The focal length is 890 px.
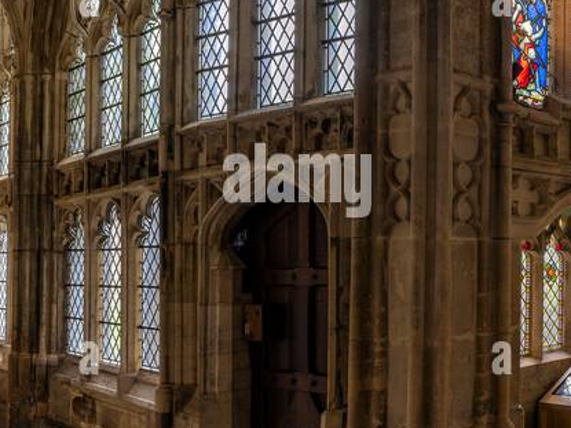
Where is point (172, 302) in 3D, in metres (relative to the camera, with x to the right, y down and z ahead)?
(-1.16, 0.91, 9.16)

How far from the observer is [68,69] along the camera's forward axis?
40.6 ft

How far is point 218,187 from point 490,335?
3.11m

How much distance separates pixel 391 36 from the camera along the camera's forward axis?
6.94 m

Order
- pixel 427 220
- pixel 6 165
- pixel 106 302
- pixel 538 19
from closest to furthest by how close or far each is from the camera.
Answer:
pixel 427 220 < pixel 538 19 < pixel 106 302 < pixel 6 165

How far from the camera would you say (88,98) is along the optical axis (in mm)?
11673

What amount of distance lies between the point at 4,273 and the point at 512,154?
359 inches

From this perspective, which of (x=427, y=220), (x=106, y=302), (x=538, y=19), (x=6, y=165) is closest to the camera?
(x=427, y=220)

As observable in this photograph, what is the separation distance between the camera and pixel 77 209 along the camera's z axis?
11.7 metres

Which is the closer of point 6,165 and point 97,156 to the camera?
point 97,156

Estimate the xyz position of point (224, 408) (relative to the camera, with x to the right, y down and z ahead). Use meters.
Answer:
(-0.60, 1.95, 8.90)

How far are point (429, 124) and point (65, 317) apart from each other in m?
6.91

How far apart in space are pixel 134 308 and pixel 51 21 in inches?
178

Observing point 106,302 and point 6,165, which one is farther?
point 6,165

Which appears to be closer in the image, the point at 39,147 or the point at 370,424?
the point at 370,424

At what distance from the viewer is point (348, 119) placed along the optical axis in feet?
24.1

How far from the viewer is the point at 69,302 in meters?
11.9

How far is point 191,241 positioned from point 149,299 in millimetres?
1475

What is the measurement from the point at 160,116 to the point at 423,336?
4.28 m

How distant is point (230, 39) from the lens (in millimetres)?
8934

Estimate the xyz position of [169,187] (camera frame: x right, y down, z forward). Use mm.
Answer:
(-1199, -267, 9321)

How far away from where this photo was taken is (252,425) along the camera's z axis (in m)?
9.09

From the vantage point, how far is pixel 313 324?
8.71 metres
